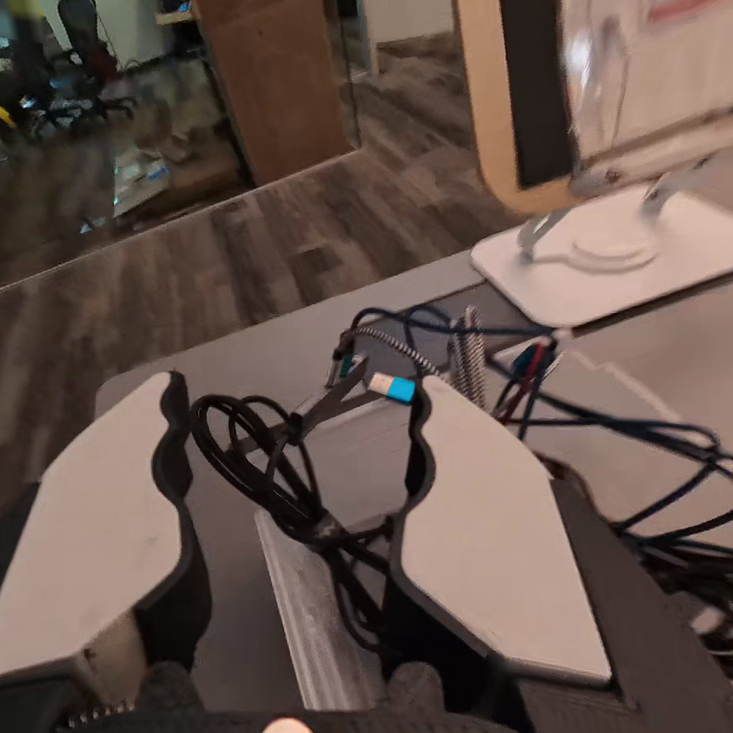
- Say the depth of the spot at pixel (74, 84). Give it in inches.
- Roughly 171.9 in.
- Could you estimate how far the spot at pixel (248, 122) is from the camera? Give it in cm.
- Roughly 247.1 cm.
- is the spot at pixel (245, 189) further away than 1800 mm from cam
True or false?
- True.
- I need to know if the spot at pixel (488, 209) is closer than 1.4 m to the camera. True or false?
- False.
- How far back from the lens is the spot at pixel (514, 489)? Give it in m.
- Roughly 0.090 m.
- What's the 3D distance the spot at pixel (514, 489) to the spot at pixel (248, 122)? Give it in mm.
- Roughly 2743 mm.
